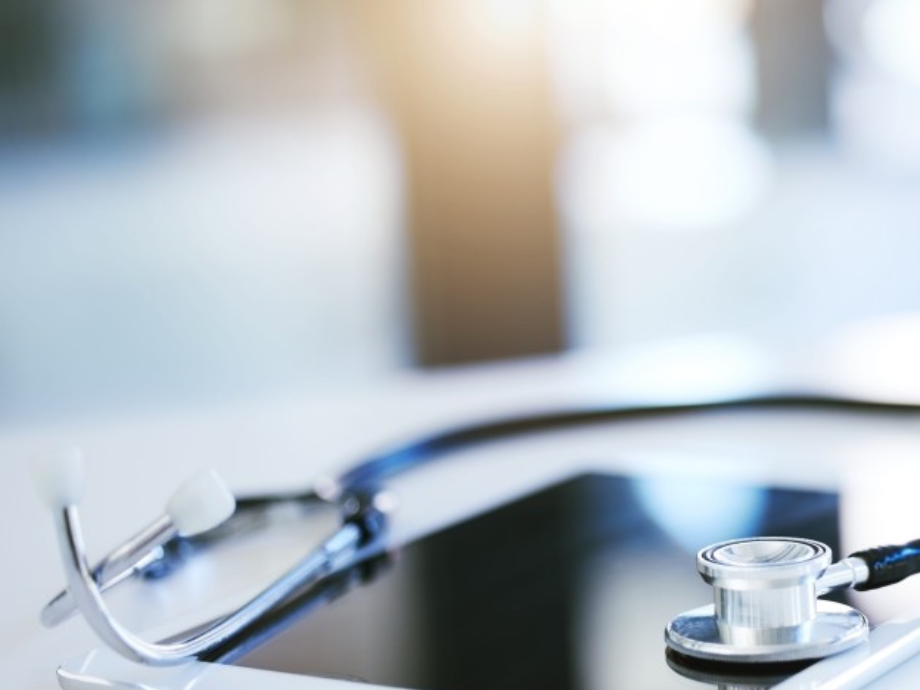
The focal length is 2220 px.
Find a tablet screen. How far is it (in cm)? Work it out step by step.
Location: (541, 597)
Opposite edges: (218, 659), (838, 531)
Apparent span = sqrt((838 - 218)^2 + (659 - 531)^2) = 633 px
Actual span ≈ 16.6 cm
Depth = focal length * actual span / apparent span = 2220 * 16.6 / 633 = 58.2 cm
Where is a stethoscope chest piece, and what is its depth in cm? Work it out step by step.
Location: (765, 606)
Opposite edges: (671, 619), (861, 614)
Apparent span = sqrt((861 - 671)^2 + (619 - 614)^2) = 190 px
Actual span ≈ 4.4 cm
Depth = focal length * actual span / apparent span = 2220 * 4.4 / 190 = 51.4 cm
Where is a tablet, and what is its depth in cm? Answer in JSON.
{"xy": [546, 642], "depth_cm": 53.7}
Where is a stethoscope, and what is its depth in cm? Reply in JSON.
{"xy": [706, 634], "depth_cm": 52.0}
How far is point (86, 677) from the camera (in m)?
0.516
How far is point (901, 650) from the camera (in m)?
0.518
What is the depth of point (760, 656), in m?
0.504
